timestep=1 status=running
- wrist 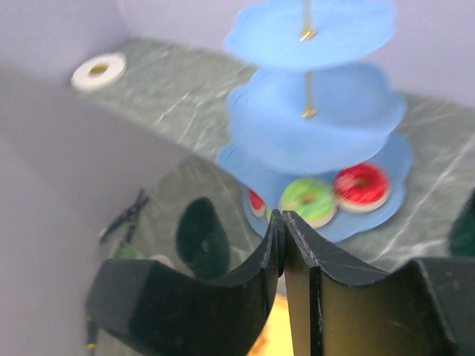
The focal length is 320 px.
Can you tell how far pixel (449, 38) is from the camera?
44.0 centimeters

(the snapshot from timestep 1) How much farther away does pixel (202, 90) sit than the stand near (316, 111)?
23.9 centimeters

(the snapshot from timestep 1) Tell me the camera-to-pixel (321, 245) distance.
9.2 centimeters

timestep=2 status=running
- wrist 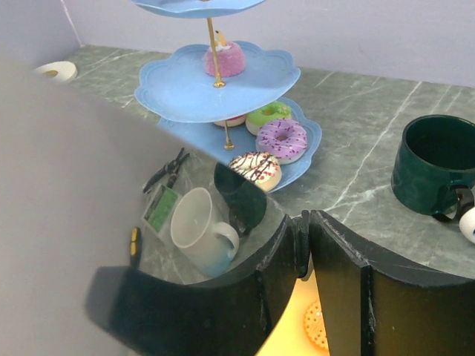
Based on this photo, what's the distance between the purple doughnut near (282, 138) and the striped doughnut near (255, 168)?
7.4 centimeters

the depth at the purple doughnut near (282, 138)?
42.5 centimeters

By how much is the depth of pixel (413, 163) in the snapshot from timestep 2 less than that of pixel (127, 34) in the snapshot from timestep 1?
49.9 centimeters

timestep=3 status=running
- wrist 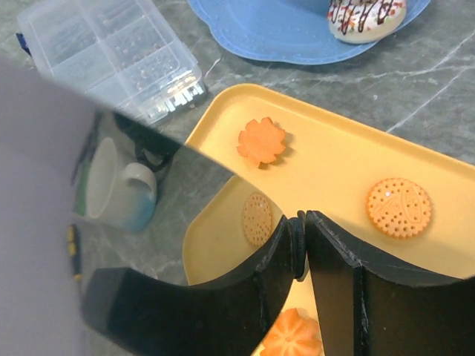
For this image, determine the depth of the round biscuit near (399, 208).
24.2 centimeters

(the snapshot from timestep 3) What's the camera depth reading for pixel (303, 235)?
12.1 centimeters

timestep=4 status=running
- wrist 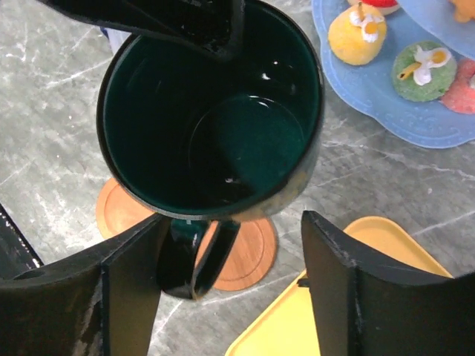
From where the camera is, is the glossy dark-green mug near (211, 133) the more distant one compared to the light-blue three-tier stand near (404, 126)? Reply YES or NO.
NO

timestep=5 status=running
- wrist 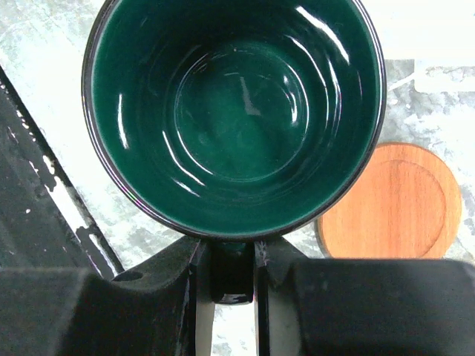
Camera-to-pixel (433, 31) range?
15.2 centimeters

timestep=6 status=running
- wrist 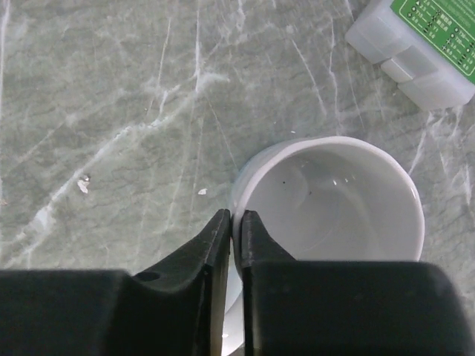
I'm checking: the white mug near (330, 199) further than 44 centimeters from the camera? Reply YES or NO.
NO

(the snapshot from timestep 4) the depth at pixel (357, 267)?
7.6 centimeters

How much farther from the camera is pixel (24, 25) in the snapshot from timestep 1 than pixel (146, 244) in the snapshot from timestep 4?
52.2 centimeters

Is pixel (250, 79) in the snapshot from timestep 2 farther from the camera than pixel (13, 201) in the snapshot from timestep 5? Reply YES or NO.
YES

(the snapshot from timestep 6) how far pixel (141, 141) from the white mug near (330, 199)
12.8 centimeters

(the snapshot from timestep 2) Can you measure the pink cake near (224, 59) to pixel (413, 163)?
25.4 centimeters

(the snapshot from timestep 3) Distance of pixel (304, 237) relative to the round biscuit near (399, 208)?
15.7 centimeters

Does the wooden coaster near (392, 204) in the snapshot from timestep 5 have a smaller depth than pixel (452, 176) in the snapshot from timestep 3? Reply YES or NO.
YES

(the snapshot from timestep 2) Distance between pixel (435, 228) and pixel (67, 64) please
79.0 centimeters

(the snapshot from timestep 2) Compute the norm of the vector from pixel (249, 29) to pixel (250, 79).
27.1 centimeters

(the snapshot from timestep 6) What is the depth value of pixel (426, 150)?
24.0 centimeters

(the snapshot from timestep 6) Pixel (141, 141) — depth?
21.4 centimeters

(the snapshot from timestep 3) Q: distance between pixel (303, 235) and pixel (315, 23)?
28.0 centimeters

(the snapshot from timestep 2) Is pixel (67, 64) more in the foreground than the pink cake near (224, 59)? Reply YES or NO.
NO

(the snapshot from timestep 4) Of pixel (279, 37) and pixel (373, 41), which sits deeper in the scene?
pixel (373, 41)

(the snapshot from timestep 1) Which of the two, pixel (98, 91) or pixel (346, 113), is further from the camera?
pixel (98, 91)

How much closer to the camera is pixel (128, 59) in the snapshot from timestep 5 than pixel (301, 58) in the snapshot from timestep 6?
10.9 centimeters

